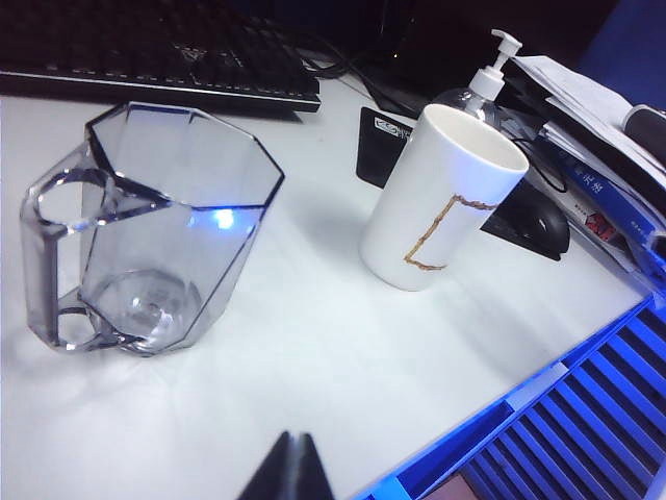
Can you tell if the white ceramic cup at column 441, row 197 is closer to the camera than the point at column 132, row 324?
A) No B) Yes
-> A
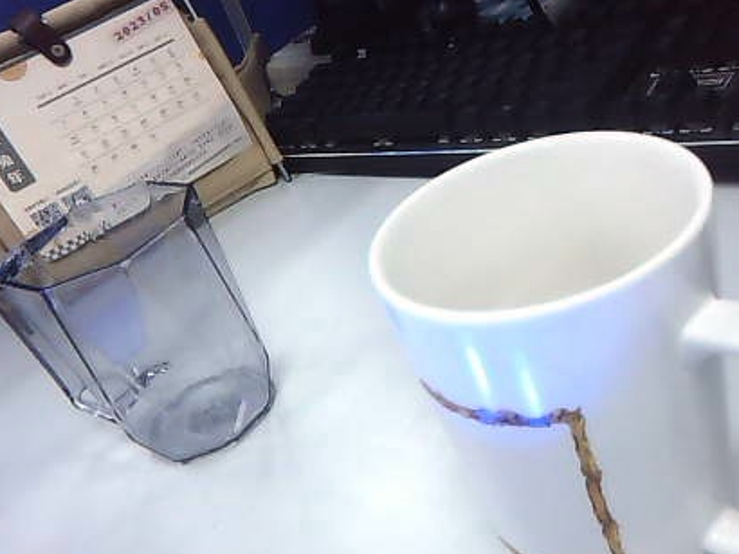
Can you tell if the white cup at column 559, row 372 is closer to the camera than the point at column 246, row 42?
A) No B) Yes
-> B
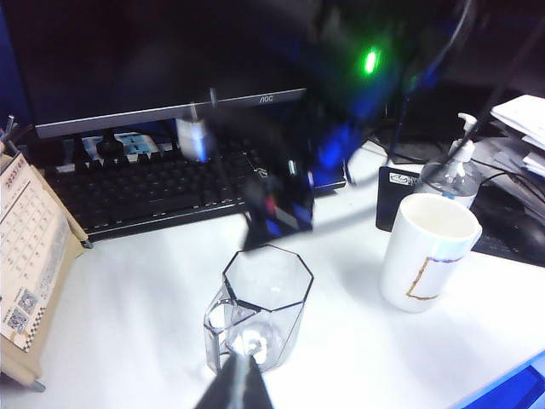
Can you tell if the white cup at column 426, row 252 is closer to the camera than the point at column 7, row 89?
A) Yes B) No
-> A
